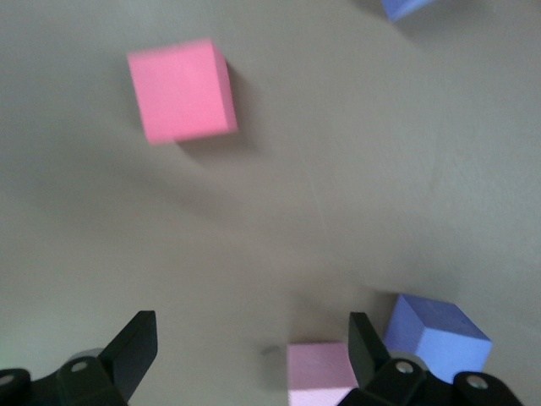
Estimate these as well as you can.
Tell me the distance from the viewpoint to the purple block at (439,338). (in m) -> Roughly 0.276 m.
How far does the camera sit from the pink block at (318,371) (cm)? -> Roughly 30.9 cm from the viewpoint.
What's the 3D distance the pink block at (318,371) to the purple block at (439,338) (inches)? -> It's about 4.4 in.
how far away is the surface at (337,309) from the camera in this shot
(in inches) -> 13.2 in, roughly.
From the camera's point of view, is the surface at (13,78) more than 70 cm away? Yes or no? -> No.
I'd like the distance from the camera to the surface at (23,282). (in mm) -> The depth is 334 mm.
